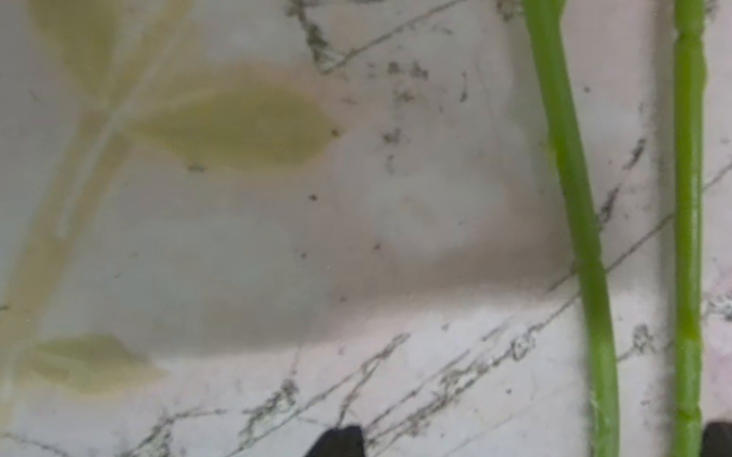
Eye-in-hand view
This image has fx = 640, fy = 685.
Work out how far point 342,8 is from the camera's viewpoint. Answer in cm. 10
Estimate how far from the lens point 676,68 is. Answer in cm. 9
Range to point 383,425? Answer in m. 0.13
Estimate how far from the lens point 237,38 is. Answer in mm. 100
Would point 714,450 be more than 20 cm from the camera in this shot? Nope
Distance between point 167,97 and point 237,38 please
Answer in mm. 14
